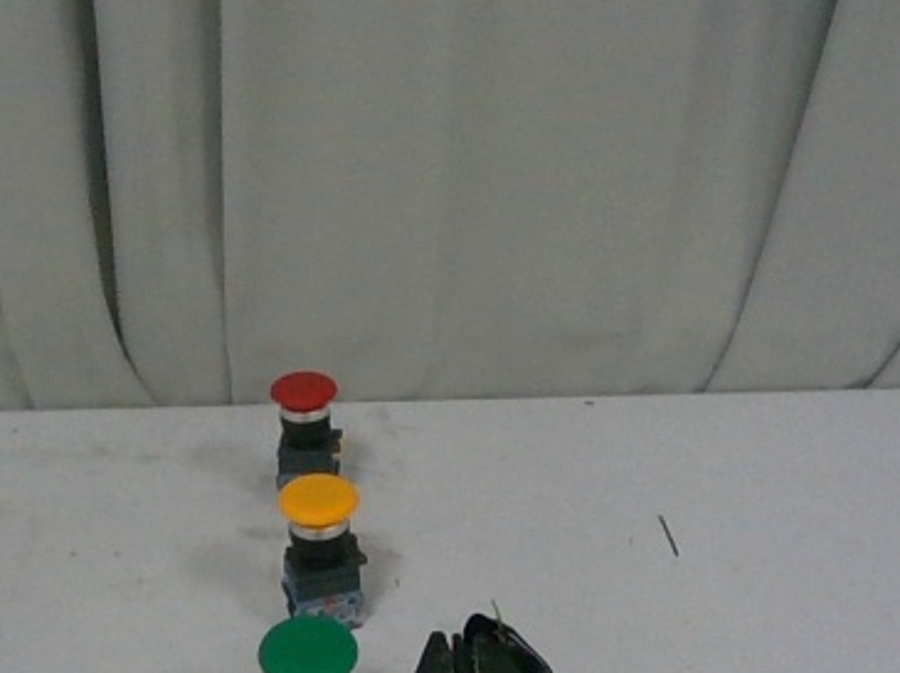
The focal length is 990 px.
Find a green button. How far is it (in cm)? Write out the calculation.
Location: (309, 652)
Edge pixels: (260, 654), (356, 654)
Size in pixels = 356 - 260 = 96 px
Real size: about 3.8 cm
Distance from the camera = focal length * real size / size in pixels = 990 * 3.8 / 96 = 39.2 cm
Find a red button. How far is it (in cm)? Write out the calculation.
Location: (304, 393)
Edge pixels: (273, 397), (336, 386)
Size in pixels = sqrt((336 - 273)^2 + (397 - 386)^2) = 64 px
Real size: about 3.6 cm
Distance from the camera = focal length * real size / size in pixels = 990 * 3.6 / 64 = 55.7 cm
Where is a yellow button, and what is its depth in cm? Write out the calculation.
Location: (321, 499)
Edge pixels: (279, 501), (358, 501)
Size in pixels = 358 - 279 = 79 px
Real size: about 3.7 cm
Distance from the camera = focal length * real size / size in pixels = 990 * 3.7 / 79 = 46.4 cm
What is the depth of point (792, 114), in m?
0.576
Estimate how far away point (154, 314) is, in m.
0.642
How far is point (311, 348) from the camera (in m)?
0.658
